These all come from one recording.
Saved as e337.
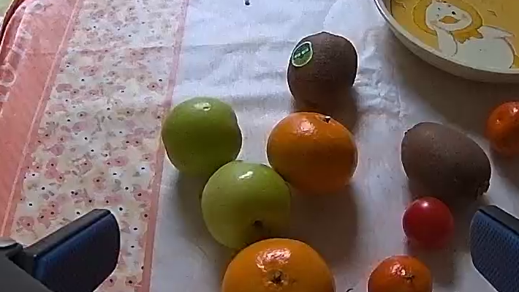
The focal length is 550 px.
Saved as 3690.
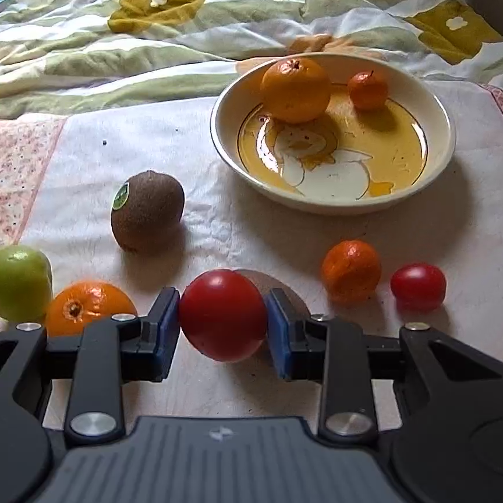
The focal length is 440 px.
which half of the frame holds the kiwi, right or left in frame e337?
right

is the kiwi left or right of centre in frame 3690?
left

